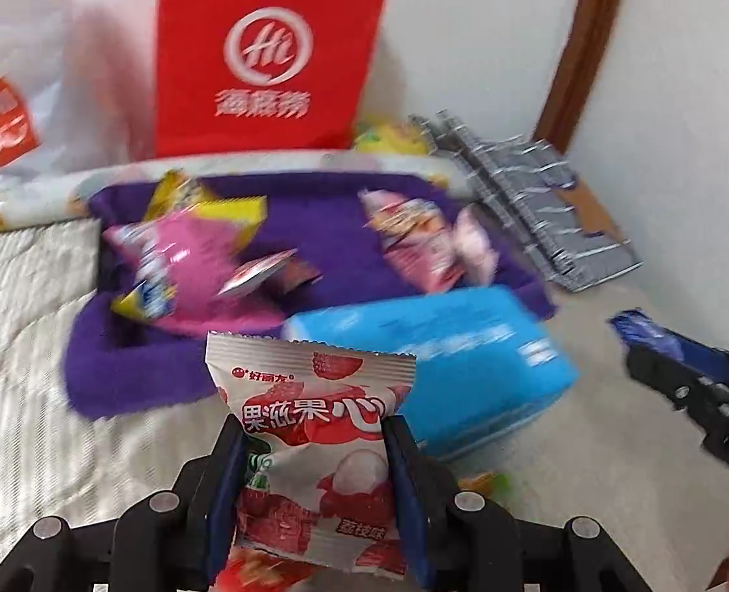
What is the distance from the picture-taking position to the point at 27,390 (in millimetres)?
171

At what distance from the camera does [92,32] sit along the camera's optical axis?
0.305 meters

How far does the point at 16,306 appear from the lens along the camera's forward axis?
213mm

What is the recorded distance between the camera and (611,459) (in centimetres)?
24.1

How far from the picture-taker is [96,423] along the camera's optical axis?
0.570ft

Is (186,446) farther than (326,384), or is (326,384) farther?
(186,446)

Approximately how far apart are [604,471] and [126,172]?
1.512 ft

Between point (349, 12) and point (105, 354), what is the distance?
15.15 inches

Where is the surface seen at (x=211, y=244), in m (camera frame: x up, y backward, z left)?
(0.030, -0.213, 0.085)

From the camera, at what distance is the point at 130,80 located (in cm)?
36.9

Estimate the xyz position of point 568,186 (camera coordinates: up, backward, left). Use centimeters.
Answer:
(17.8, -57.0, -33.1)

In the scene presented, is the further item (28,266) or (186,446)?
(28,266)

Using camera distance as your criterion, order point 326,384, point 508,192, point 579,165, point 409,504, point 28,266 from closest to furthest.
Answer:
point 409,504, point 326,384, point 28,266, point 508,192, point 579,165

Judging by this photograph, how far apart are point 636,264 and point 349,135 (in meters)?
0.458

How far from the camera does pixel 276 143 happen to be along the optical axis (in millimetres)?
415

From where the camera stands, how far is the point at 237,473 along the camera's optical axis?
0.089 metres

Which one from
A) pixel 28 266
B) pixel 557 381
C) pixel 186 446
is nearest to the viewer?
pixel 186 446

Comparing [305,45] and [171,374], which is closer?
[171,374]

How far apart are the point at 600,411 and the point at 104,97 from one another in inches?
21.11

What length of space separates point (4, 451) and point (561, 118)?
2.929ft

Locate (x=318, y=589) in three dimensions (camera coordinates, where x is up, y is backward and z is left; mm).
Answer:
(-131, -144, 17)

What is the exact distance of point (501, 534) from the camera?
6.6cm

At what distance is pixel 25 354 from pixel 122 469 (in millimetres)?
115
